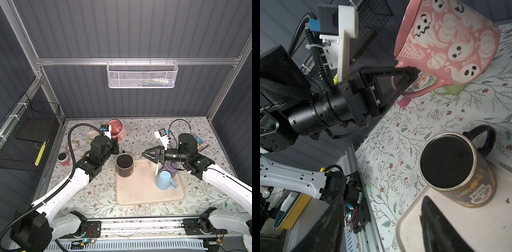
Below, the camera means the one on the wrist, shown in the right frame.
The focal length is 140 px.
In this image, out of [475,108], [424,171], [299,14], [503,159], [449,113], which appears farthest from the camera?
[299,14]

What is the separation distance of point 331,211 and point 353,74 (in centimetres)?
15.0

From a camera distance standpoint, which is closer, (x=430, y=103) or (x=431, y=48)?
(x=431, y=48)

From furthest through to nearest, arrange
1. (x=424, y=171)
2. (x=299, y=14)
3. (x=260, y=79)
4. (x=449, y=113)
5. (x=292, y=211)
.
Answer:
1. (x=292, y=211)
2. (x=299, y=14)
3. (x=449, y=113)
4. (x=424, y=171)
5. (x=260, y=79)

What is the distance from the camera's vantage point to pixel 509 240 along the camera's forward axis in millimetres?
233

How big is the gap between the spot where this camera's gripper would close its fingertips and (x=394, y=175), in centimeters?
38.2

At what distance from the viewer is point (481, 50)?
0.561ft

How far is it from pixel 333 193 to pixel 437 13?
46.2 cm

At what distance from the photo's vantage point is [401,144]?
0.52 meters

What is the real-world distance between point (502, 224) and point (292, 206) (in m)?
0.85

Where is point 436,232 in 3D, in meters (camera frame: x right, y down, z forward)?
(0.024, 0.049, 0.071)

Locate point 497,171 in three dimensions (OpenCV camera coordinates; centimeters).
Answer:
(21.8, 8.4, 28.5)

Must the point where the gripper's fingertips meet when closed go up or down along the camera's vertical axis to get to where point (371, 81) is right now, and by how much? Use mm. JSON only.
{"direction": "up", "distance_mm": 105}

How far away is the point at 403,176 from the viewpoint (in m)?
0.43

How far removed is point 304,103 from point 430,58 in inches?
7.43

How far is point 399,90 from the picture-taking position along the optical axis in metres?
0.21

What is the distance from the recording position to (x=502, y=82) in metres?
0.37

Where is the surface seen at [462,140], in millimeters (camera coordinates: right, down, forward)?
(130, 23, 245)

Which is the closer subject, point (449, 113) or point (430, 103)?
point (449, 113)

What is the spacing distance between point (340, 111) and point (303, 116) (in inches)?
2.24

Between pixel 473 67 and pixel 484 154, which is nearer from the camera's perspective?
pixel 473 67

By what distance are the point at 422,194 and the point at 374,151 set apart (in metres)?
0.29

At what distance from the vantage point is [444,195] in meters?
0.24

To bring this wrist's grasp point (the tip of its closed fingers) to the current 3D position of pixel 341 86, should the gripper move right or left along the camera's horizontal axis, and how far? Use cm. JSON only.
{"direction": "left", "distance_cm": 5.1}

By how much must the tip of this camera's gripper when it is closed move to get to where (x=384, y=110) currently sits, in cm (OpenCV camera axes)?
(0.0, -7.1, 11.4)

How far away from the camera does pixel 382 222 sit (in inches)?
16.01

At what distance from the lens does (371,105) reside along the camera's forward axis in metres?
0.20
